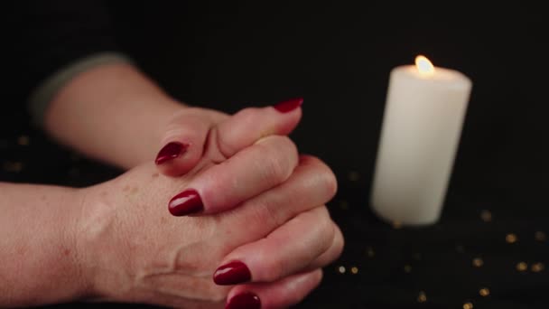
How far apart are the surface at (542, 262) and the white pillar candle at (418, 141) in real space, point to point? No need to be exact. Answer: approx. 12 centimetres
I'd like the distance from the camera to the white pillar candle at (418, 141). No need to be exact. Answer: approx. 52 centimetres
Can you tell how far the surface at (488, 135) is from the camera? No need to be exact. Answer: approx. 71 centimetres
